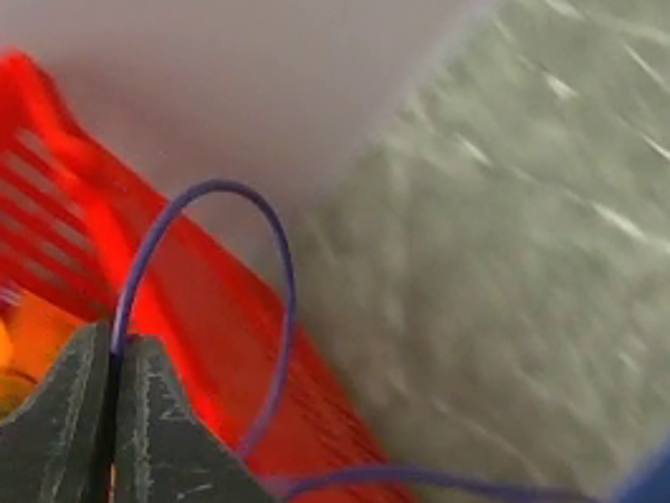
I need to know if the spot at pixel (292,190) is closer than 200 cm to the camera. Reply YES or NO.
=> YES
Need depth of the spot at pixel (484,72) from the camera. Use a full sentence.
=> The distance from the camera to the spot at pixel (484,72) is 63.3 cm.
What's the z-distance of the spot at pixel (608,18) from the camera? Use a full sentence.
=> The depth of the spot at pixel (608,18) is 59.1 cm.
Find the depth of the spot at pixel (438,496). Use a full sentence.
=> The spot at pixel (438,496) is at a depth of 52.0 cm.
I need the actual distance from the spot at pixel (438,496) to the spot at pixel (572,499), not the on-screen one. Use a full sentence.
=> The Euclidean distance from the spot at pixel (438,496) to the spot at pixel (572,499) measures 7.2 cm.
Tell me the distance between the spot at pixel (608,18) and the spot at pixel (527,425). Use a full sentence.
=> The estimated distance from the spot at pixel (527,425) to the spot at pixel (608,18) is 24.0 cm.
